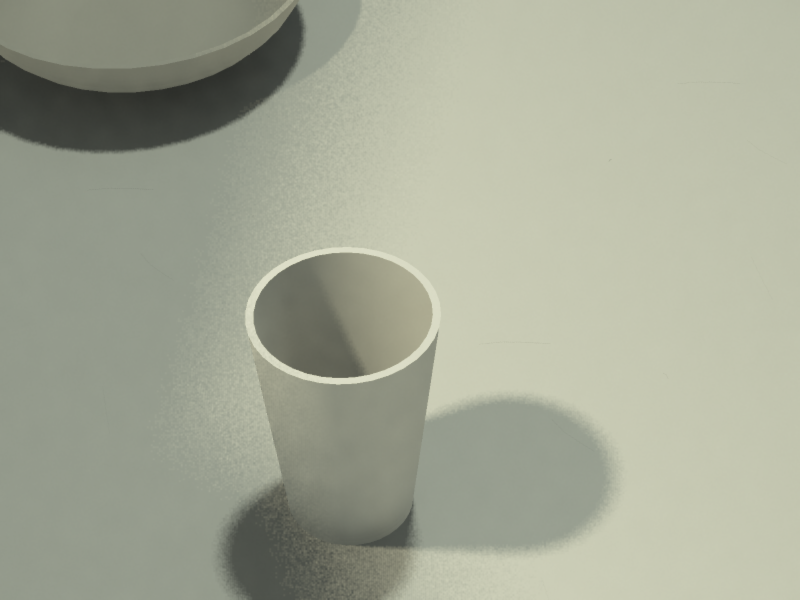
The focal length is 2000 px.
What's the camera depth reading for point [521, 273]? 896 mm
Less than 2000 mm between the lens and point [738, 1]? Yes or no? yes
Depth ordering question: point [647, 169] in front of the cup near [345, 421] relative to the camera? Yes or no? no
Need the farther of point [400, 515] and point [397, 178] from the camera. point [397, 178]
